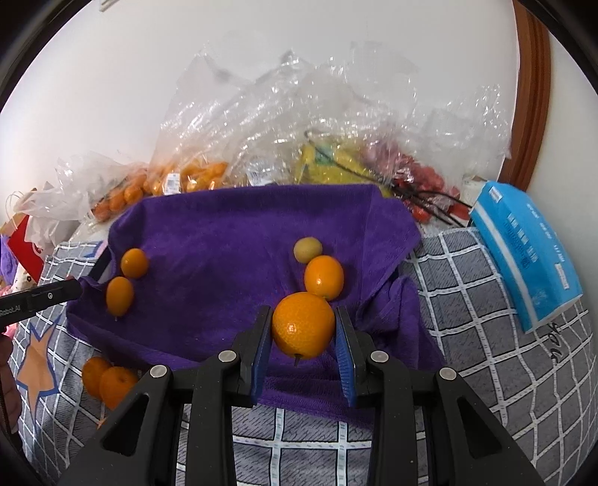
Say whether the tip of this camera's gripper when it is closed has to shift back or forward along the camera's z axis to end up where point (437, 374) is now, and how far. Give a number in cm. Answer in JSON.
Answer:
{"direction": "back", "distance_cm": 6.6}

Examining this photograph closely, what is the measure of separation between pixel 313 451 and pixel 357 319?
0.099 m

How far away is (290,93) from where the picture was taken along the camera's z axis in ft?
0.820

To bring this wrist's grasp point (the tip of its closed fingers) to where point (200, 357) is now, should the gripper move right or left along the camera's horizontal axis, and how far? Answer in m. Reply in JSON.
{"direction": "left", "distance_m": 0.081}

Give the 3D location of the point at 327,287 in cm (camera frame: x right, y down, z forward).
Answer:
(1.8, 2.4, 17.0)

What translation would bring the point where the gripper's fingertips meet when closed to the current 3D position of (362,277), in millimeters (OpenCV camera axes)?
(48, -17, 59)

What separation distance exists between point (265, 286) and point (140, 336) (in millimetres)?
131

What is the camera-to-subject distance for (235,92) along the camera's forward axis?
0.874 ft

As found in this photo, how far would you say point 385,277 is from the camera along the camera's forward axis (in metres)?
0.163

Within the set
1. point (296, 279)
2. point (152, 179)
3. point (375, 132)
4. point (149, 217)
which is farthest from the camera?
point (152, 179)

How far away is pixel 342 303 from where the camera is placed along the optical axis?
17.9cm

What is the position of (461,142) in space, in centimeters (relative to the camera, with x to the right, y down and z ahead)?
(23.3, -16.5, 25.0)

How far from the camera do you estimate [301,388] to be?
0.112 m

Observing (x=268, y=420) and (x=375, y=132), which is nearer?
(x=268, y=420)

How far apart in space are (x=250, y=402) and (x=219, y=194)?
0.810 ft

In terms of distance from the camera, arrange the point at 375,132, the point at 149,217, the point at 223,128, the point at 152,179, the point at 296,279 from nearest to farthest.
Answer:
the point at 296,279 → the point at 375,132 → the point at 149,217 → the point at 223,128 → the point at 152,179

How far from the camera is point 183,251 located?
23.8 cm

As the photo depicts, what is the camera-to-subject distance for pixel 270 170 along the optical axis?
0.920 feet

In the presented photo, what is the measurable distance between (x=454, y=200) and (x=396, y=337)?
0.213 metres

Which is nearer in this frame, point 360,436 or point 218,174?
point 360,436

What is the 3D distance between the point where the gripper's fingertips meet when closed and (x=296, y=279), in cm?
7.2

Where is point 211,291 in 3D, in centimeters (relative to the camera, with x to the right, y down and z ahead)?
(-8.5, 3.3, 19.9)

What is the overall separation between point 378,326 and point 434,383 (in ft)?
0.257

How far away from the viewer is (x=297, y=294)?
0.115m

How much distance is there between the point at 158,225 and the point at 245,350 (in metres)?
0.271

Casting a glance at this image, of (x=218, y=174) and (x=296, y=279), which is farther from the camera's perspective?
(x=218, y=174)

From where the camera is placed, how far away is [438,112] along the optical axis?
28.4 centimetres
